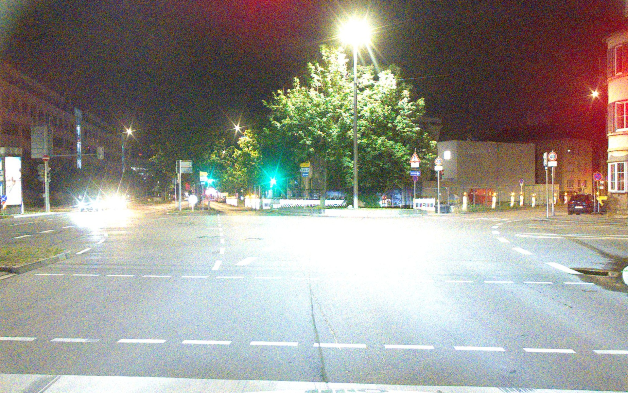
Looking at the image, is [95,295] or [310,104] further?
[310,104]

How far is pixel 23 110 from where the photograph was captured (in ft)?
260

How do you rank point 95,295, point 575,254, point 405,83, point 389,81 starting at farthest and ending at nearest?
point 405,83 → point 389,81 → point 575,254 → point 95,295

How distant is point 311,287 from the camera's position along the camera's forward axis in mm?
8748

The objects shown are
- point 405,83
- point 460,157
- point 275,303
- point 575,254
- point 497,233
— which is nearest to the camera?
point 275,303

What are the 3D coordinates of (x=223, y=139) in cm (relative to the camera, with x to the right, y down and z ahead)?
(-1107, -592, 6123)

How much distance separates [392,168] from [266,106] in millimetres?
11346

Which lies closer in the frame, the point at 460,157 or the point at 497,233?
the point at 497,233

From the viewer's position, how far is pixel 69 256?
12466 millimetres

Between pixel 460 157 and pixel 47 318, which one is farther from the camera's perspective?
pixel 460 157

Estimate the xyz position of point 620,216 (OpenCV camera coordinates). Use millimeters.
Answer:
(16681, 1223, 29178)

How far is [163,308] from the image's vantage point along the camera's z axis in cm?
711

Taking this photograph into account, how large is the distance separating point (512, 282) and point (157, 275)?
6.47m

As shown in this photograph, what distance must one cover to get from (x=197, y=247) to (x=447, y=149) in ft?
209

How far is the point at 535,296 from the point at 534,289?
2.35 feet

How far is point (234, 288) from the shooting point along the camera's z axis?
8648 millimetres

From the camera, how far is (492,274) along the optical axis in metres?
10.2

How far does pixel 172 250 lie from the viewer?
48.2 ft

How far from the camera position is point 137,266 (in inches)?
442

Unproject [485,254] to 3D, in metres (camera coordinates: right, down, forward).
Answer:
(4.15, 1.45, 13.19)

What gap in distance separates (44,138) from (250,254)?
4023 cm

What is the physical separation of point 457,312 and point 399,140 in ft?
127

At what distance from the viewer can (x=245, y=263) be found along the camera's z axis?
11711mm
